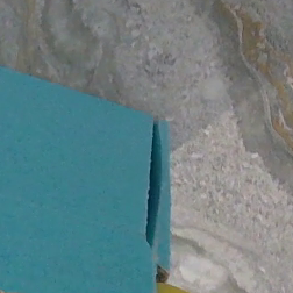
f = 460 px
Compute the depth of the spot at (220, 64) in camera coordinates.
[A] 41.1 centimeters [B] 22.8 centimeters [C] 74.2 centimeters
[B] 22.8 centimeters
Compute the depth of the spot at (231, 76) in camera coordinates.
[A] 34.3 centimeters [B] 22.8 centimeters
[B] 22.8 centimeters
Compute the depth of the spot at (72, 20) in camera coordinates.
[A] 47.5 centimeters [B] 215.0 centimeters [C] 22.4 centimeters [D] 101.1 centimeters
[C] 22.4 centimeters
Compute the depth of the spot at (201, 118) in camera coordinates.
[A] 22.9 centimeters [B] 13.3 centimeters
[A] 22.9 centimeters
